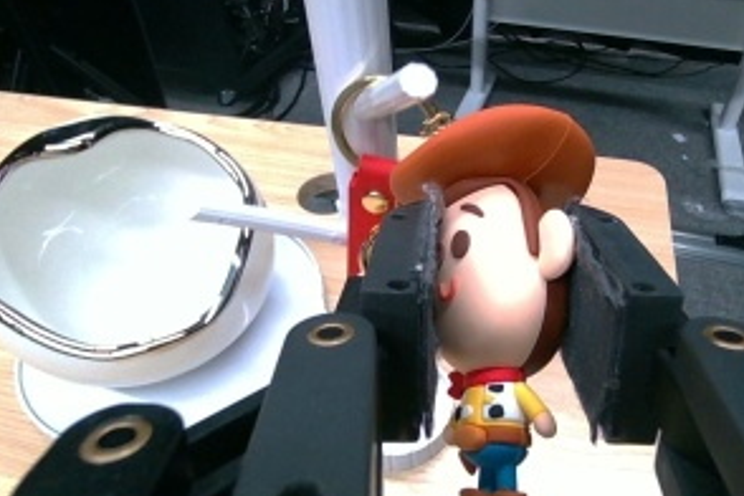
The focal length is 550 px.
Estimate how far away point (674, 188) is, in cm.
136.8
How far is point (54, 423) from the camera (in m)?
0.27
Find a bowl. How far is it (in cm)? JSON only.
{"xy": [115, 287], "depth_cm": 30.4}
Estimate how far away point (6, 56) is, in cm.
132.0
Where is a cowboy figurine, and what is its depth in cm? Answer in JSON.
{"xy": [507, 160], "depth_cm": 10.5}
